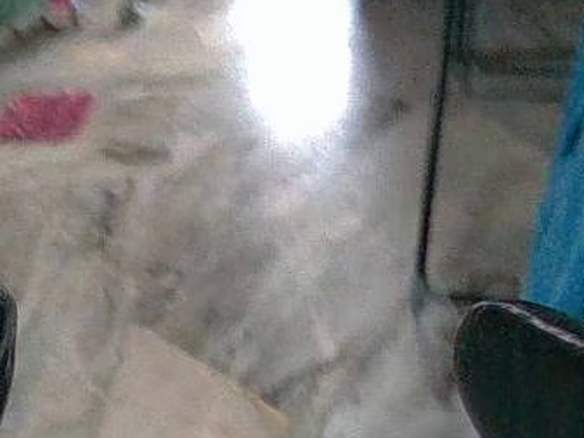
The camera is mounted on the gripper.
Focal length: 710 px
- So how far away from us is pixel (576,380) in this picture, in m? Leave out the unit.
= 0.078
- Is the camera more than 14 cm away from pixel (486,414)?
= no
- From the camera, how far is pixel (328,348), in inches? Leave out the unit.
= 42.6
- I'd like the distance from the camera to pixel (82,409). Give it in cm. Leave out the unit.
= 101.4
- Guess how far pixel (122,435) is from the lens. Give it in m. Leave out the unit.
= 0.974
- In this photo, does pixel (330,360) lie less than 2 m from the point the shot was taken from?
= yes
